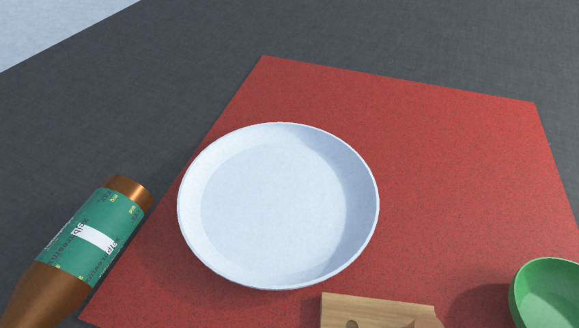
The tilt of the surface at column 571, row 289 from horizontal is 40 degrees.
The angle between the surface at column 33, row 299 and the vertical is 61 degrees.
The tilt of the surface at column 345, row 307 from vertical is 90 degrees.
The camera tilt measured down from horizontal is 49 degrees.
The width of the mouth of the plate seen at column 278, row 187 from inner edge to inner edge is 178 mm.
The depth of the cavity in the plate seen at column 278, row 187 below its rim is 16 mm.
